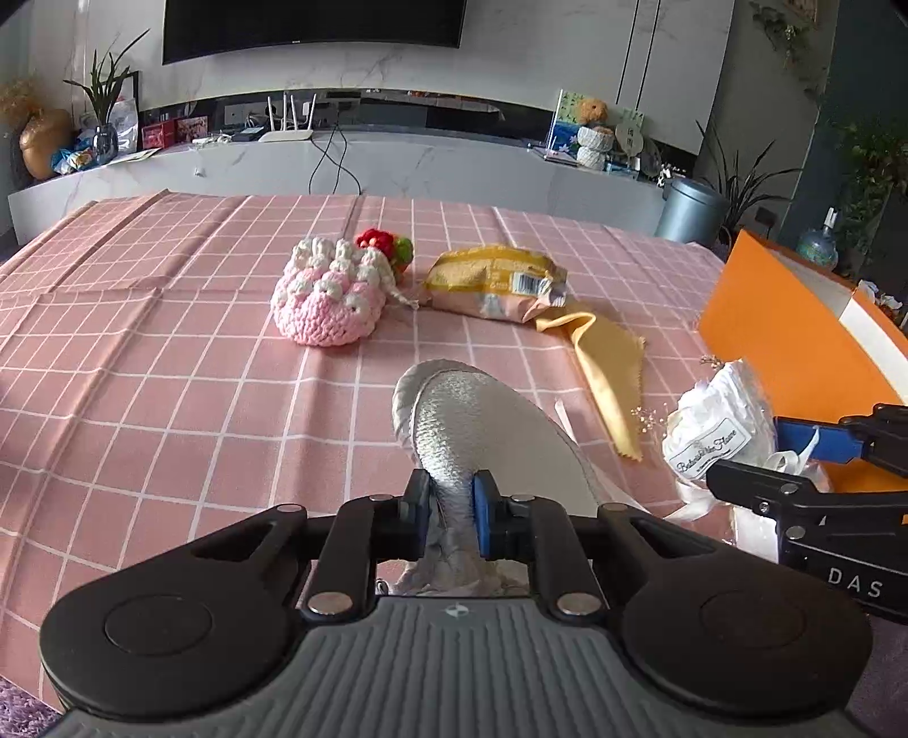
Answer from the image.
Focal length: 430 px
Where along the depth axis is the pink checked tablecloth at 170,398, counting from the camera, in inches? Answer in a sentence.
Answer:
From the viewpoint of this photo, the pink checked tablecloth at 170,398 is 8.8 in away.
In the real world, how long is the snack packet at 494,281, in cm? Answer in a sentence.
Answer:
The longest visible dimension of the snack packet at 494,281 is 11.2 cm.
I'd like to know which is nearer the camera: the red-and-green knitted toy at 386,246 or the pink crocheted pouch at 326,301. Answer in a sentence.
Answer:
Of the red-and-green knitted toy at 386,246 and the pink crocheted pouch at 326,301, the camera is closer to the pink crocheted pouch.
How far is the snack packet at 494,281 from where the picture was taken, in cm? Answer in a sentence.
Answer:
The snack packet at 494,281 has a depth from the camera of 31.7 cm.
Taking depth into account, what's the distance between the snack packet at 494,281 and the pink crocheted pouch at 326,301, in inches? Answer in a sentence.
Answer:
A straight line from the snack packet at 494,281 to the pink crocheted pouch at 326,301 would be 5.0 in long.
